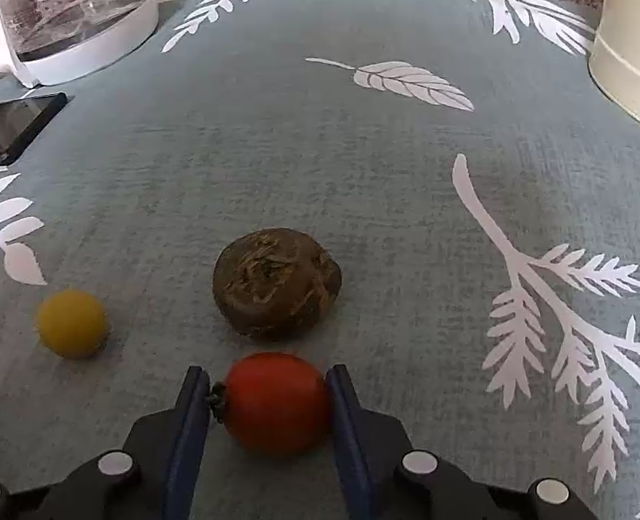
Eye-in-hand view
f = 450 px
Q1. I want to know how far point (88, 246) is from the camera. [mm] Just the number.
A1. 181

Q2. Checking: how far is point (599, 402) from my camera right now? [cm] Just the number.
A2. 11.7

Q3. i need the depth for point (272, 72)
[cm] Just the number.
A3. 25.9

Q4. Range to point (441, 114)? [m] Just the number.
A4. 0.213

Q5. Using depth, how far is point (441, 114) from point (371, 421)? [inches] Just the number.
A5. 6.6

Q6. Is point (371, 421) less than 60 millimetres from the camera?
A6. No

